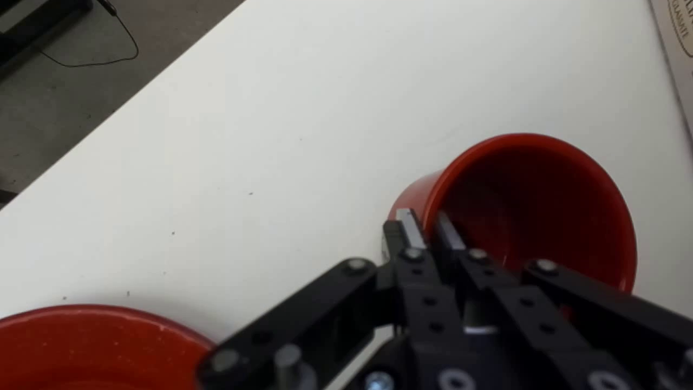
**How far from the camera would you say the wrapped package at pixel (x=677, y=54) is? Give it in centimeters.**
Around 24.3 cm

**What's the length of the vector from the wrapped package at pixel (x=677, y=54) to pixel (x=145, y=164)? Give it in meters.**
Around 0.334 m

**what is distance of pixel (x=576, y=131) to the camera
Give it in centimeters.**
Around 25.1 cm

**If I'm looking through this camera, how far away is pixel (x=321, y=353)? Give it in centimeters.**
Around 9.9 cm

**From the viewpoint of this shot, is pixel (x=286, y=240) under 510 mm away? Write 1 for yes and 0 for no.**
1

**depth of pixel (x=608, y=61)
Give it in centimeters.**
Around 25.9 cm

